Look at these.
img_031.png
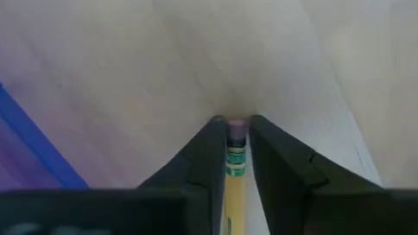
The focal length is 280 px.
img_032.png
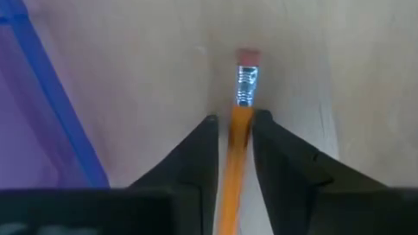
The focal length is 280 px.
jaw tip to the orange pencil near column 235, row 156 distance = 1.2 centimeters
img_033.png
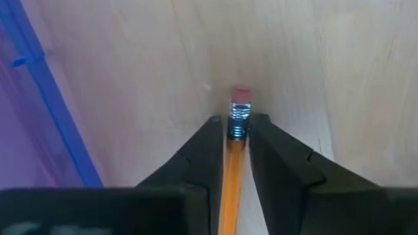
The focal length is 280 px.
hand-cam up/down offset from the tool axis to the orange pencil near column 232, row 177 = down: 1.5 centimeters
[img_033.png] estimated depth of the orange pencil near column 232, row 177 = 10.8 centimeters
